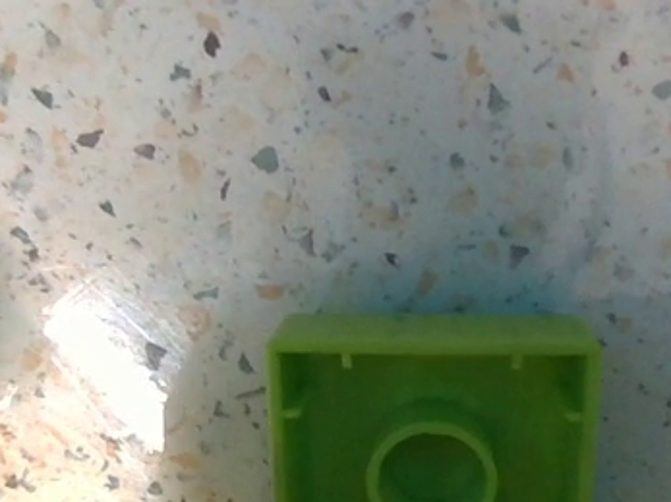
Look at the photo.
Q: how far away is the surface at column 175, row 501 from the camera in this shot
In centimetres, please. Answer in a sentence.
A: The camera is 9.3cm from the surface at column 175, row 501.
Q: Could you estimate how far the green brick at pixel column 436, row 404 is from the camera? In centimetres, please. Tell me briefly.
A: Approximately 7.6cm.
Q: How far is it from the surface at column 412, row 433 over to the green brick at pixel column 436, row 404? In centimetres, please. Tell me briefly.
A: Roughly 0.4cm.
